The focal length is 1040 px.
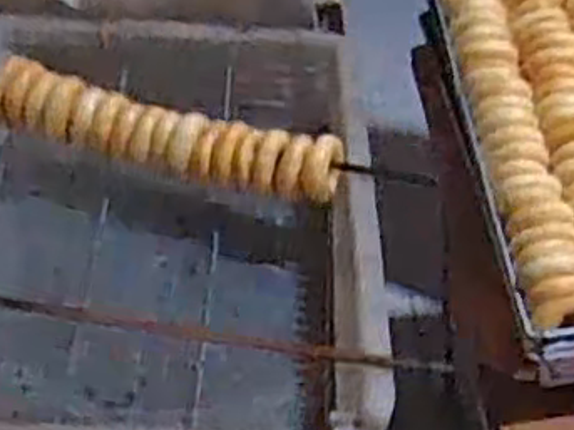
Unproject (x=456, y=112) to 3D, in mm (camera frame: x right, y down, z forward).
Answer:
(190, -115, 1165)

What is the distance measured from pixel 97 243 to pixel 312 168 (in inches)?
10.84

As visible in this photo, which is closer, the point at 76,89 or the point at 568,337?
the point at 568,337

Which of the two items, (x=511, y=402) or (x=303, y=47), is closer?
(x=511, y=402)

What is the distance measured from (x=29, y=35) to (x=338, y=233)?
485 millimetres

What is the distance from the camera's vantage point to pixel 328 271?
1212 millimetres

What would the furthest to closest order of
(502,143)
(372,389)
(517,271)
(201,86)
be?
(201,86), (502,143), (517,271), (372,389)

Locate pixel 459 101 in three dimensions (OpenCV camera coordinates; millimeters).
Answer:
(196, -129, 1176)

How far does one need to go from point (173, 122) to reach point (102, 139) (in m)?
0.086

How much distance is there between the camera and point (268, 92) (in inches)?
56.18

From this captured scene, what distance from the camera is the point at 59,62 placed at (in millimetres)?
1388

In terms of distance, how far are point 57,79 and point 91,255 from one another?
0.208 meters

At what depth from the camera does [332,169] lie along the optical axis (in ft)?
3.829

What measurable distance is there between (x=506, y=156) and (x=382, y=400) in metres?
0.342

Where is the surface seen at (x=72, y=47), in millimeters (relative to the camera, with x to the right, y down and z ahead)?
(-271, -212, 1378)

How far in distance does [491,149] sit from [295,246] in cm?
25.4

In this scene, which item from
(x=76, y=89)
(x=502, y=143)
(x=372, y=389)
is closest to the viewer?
(x=372, y=389)

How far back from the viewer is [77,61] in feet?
4.558

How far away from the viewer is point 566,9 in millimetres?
1269

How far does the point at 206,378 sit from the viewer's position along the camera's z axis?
106.9 centimetres

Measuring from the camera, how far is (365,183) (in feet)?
3.830

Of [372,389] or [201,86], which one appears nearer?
[372,389]

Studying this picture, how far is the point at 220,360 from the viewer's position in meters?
1.081
